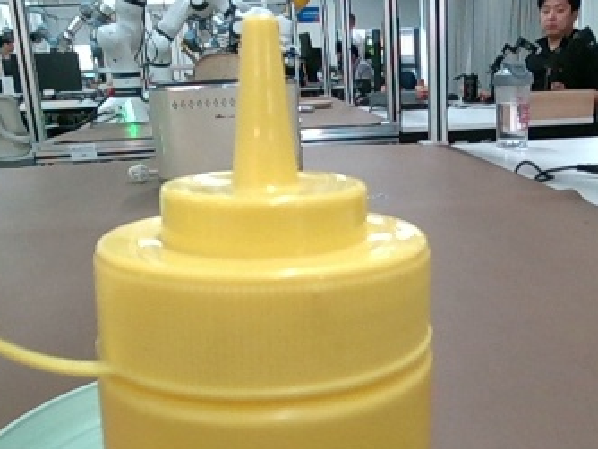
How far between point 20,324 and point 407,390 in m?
0.55

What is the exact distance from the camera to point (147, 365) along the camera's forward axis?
10.5 cm

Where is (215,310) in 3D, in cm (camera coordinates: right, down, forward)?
(-1.1, 1.2, 9.9)

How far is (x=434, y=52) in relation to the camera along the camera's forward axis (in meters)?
1.72

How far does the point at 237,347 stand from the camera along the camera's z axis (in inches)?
3.91

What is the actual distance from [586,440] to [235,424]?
303 mm

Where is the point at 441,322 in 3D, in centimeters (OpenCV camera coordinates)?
(11.2, 7.7, 53.1)

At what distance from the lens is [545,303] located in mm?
554

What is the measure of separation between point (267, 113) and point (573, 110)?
256.0 cm

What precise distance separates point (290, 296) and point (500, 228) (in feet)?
2.50

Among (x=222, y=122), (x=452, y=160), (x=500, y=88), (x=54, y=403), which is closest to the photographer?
(x=54, y=403)

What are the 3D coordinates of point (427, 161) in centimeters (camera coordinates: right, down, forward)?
(26.4, -12.8, 141.1)

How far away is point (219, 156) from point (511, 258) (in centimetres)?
62.2

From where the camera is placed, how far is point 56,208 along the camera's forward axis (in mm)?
1128

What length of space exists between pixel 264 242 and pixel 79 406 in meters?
0.33

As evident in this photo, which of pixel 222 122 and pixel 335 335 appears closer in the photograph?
pixel 335 335

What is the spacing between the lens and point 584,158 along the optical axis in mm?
1387

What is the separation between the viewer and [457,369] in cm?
44.4

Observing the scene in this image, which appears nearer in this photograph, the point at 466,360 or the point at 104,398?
the point at 104,398

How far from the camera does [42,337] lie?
562 millimetres

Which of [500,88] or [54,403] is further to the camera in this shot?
[500,88]

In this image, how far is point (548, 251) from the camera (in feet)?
2.32

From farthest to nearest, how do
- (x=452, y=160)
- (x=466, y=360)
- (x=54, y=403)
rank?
(x=452, y=160), (x=466, y=360), (x=54, y=403)
